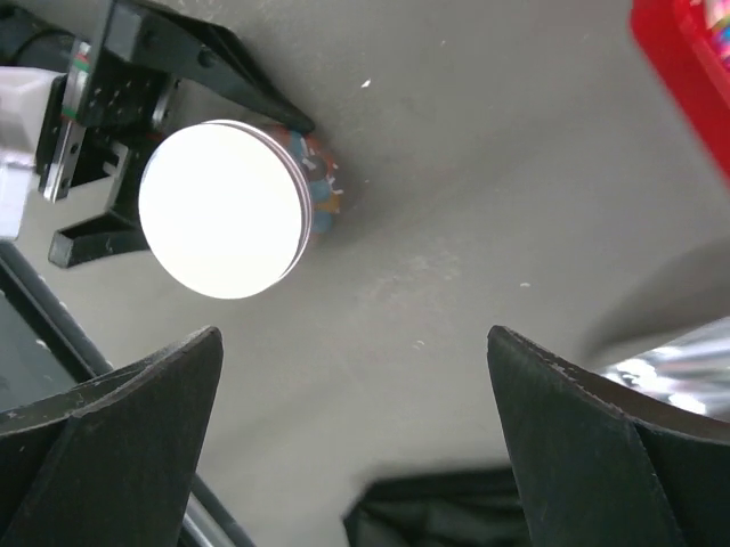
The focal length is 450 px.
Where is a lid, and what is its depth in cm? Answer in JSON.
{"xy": [224, 215], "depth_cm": 21.4}
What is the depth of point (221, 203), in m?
0.212
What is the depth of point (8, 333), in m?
0.376
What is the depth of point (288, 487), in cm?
39.2
